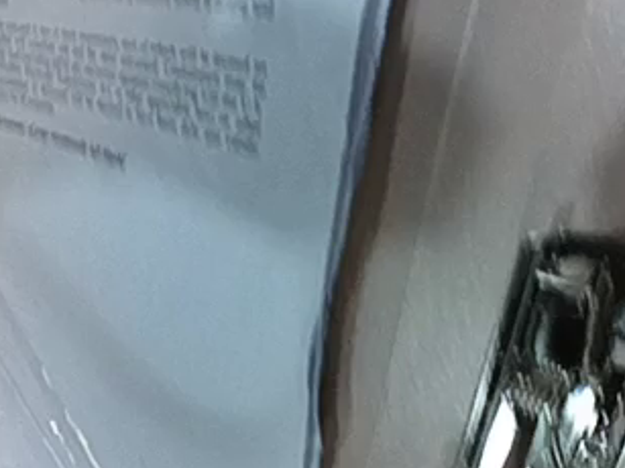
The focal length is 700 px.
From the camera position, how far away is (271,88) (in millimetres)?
154

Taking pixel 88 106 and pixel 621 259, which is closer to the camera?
pixel 621 259

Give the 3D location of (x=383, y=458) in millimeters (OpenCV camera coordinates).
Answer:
(15, 52, 154)

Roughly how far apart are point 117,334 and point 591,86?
0.147 metres

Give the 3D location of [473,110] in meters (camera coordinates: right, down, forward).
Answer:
(0.031, -0.024, 0.130)

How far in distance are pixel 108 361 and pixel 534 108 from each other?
0.474 ft

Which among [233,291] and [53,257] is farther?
[53,257]

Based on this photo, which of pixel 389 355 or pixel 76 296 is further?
pixel 76 296

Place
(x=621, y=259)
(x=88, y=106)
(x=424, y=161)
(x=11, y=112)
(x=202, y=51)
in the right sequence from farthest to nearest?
(x=11, y=112)
(x=88, y=106)
(x=202, y=51)
(x=424, y=161)
(x=621, y=259)

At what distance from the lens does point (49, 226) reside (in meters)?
0.210

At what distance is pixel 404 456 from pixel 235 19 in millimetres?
108

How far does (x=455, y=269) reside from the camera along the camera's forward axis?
5.39 inches

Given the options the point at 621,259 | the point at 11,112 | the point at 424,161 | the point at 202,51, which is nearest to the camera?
the point at 621,259

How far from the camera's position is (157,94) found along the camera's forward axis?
0.574 ft

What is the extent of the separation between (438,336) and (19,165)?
15.1cm

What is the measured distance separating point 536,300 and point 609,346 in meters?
0.017

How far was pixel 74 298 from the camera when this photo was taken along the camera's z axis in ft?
0.681

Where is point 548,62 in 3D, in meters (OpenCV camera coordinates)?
(0.043, -0.032, 0.120)

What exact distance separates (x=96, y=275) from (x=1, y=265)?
0.058 metres

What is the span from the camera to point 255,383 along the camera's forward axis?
17.1 centimetres

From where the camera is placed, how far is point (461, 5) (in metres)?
0.127

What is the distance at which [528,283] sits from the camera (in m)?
0.128

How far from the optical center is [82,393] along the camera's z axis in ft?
0.706
